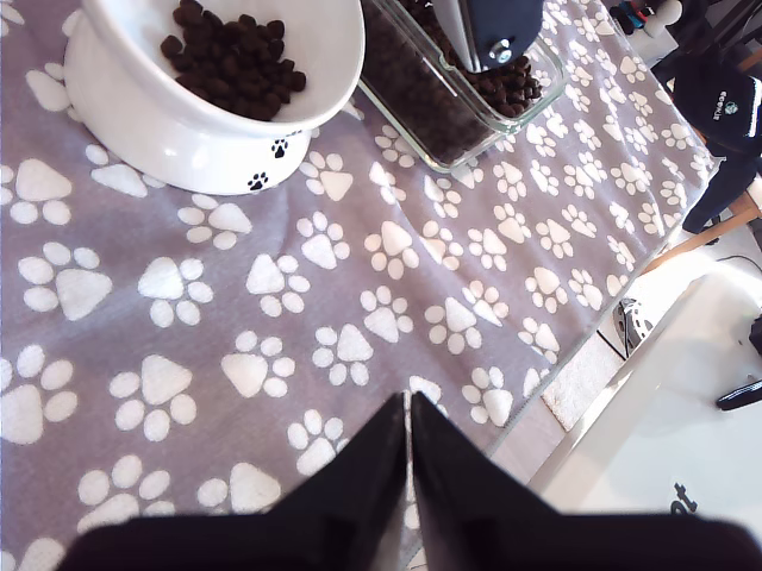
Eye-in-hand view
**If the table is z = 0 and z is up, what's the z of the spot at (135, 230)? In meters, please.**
0.000

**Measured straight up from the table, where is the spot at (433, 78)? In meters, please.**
0.048

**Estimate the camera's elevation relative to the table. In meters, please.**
0.221

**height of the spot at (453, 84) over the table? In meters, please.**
0.057

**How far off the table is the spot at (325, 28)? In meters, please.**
0.053

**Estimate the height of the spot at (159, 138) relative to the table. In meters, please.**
0.025

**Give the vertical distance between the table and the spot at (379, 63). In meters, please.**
0.026

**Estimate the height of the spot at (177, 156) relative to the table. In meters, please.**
0.020

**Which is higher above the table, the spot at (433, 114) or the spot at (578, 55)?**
spot at (433, 114)

